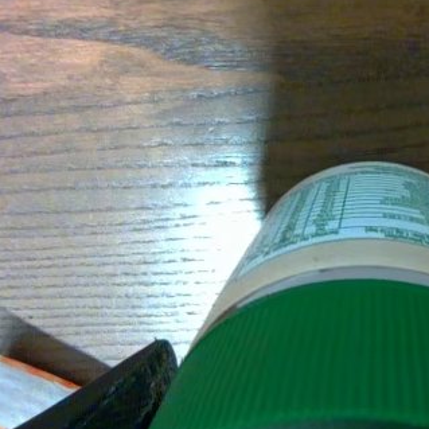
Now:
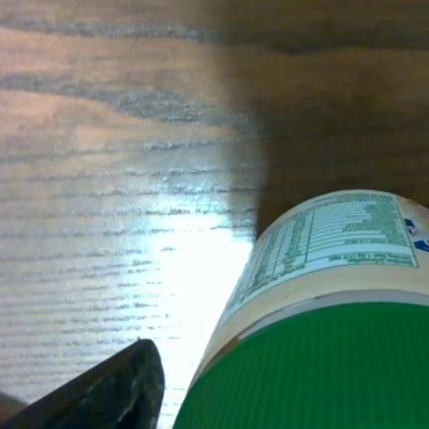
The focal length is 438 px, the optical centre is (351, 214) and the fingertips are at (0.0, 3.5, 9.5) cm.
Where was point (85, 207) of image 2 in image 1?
[132, 159]
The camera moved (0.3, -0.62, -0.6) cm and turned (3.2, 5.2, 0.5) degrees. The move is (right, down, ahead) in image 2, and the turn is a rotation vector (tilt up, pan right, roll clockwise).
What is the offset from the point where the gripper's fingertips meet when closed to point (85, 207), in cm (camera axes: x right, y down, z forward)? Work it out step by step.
In image 1: (132, 159)
Lens distortion: small
Without the rotation = (132, 159) rotated by (-3.2, -5.2, -0.5) degrees = (81, 184)
Parallax in y = 184 - 207 = -23 px
Pixels from centre = 184 - 214 = -30 px
Depth = (focal length * move down - pixels from centre * move ahead) / parallax = (438 * (-0.62) - (-30) * (-0.6)) / (-23) = (-271.56 - 18) / (-23) = -289.56 / (-23) = 12.6 cm
Right of the camera = (x - centre x) * depth / focal length = (85 - 351) * 12.6 / 438 = -7.7 cm
Down from the camera = (y - centre y) * depth / focal length = (207 - 214) * 12.6 / 438 = -0.2 cm
Offset = (right, down, depth) - fingertips = (-7.7, -0.2, 12.6) - (0.0, 3.5, 9.5) = (-7.7, -3.7, 3.1) cm
Between the fingers? no
